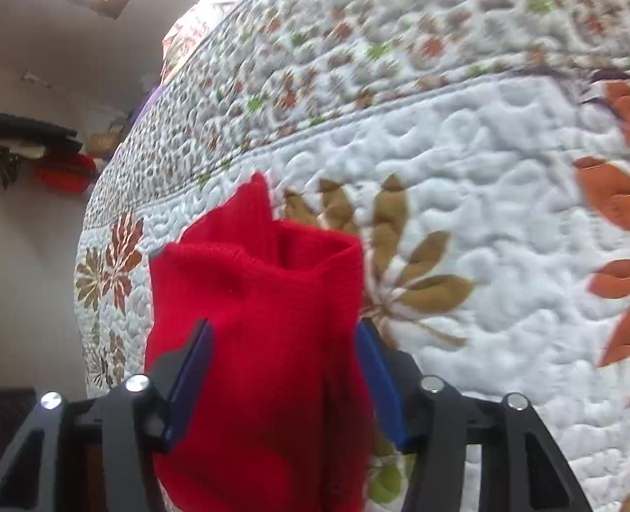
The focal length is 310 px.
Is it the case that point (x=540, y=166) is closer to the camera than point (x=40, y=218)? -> yes
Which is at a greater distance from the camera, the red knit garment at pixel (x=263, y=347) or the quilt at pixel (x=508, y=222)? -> the red knit garment
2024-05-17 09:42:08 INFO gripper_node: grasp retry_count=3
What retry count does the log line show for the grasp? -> The log line shows a retry count of 3.
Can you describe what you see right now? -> A red knit cloth item lies between my two gripper fingers on a white quilted cover with leaf and flower patterns, with some blurry items by the wall in the background.
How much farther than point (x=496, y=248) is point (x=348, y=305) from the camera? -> approximately 2.7 cm
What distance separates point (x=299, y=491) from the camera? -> approximately 11.7 cm
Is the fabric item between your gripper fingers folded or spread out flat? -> Folded
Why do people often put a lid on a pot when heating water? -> A lid traps heat and steam, so the water boils faster.
